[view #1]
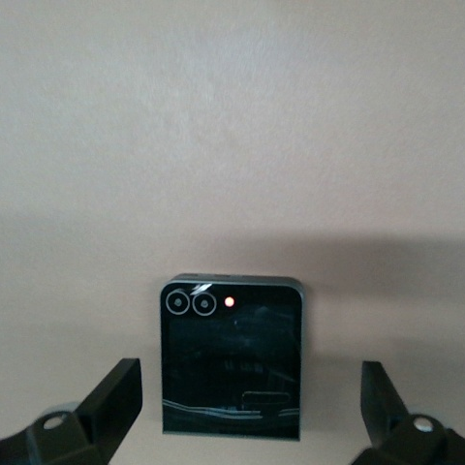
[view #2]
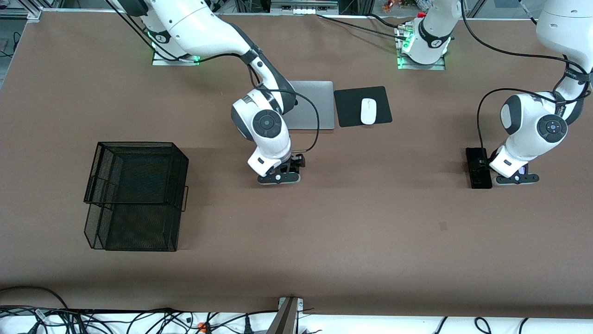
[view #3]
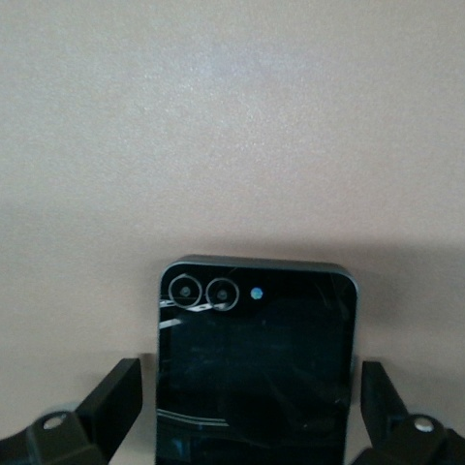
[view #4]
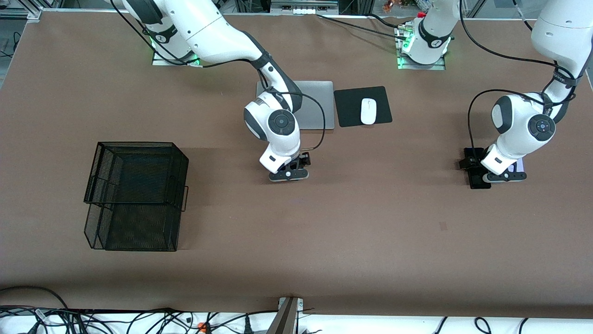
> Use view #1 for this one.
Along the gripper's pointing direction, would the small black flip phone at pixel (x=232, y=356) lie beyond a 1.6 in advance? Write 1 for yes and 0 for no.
0
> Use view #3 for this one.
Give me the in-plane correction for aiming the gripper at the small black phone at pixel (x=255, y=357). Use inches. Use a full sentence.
The gripper is lined up with the small black phone at pixel (x=255, y=357) once it moves 0.1 in right and 0.7 in up.
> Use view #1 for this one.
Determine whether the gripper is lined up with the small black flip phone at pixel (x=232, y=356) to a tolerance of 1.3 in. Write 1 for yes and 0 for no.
1
